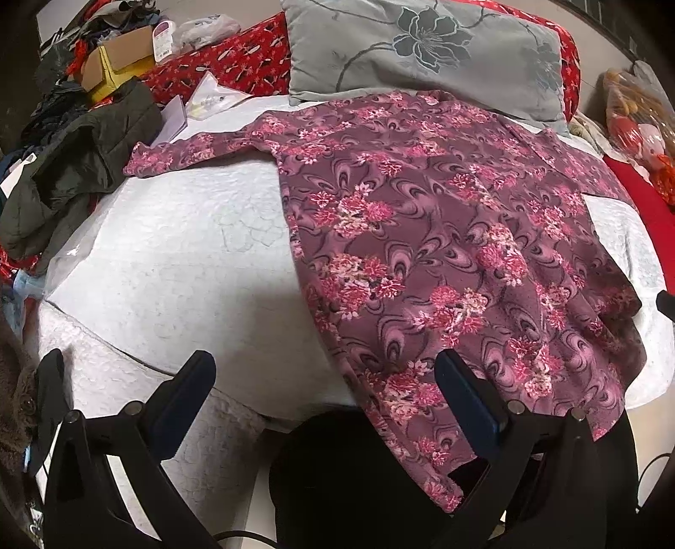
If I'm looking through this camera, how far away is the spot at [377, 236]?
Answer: 20.5cm.
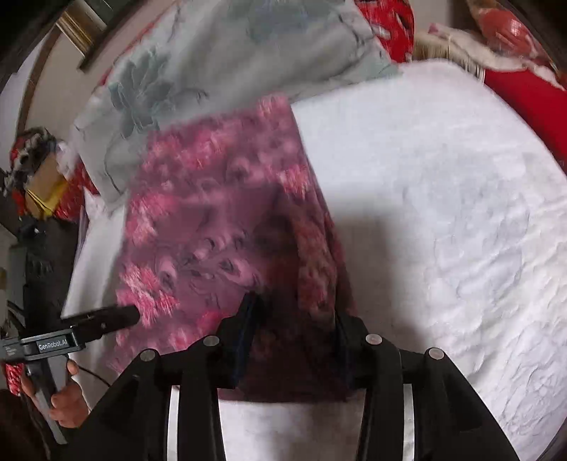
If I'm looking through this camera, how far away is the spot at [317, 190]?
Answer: 16.3cm.
